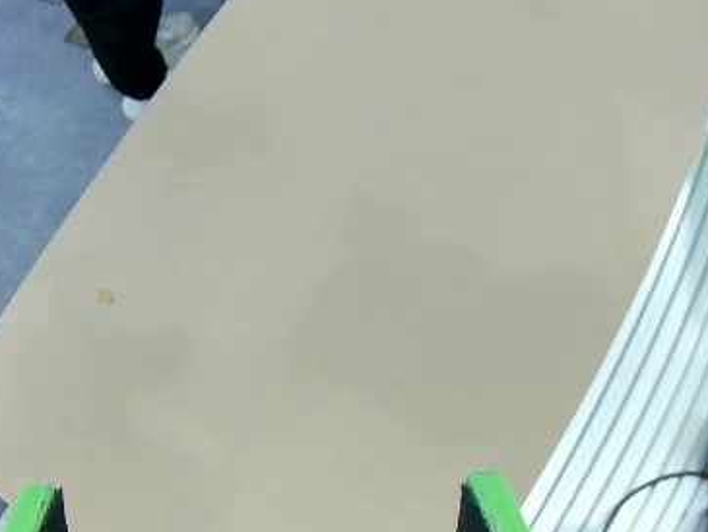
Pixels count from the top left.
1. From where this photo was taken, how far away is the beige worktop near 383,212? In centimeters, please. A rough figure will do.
Approximately 76 cm
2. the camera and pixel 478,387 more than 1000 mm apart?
Nope
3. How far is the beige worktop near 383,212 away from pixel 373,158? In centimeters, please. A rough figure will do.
Approximately 7 cm
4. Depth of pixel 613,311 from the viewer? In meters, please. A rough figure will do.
Approximately 0.73 m
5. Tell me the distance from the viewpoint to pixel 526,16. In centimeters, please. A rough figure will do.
Approximately 83 cm
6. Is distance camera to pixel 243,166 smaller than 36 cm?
Nope
